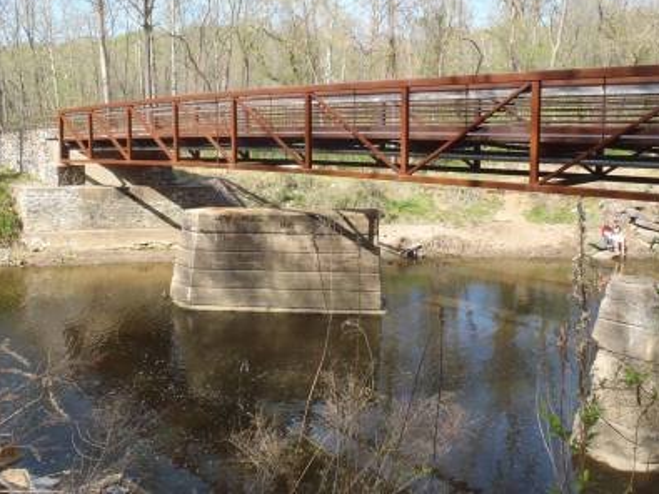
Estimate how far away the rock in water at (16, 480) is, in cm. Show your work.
Opposite edges: (0, 478), (32, 479)
Physical span: about 31.0 cm
Span in the image = sqrt((32 - 0)^2 + (479 - 478)^2) = 32 px
Focal length: about 590 px
Depth = focal length * physical span / span in the image = 590 * 31.0 / 32 = 571.6 cm
